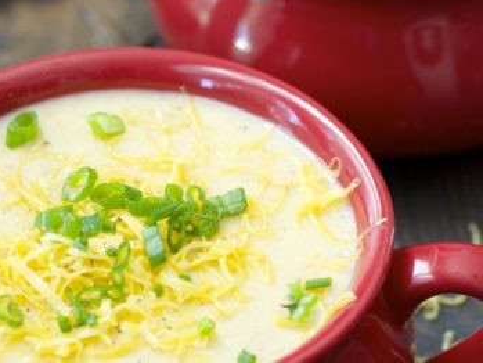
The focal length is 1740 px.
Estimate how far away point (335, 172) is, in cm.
41.0
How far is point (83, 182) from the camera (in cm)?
40.1
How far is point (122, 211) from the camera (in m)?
0.394
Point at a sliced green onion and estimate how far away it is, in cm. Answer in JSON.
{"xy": [114, 196], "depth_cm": 39.4}
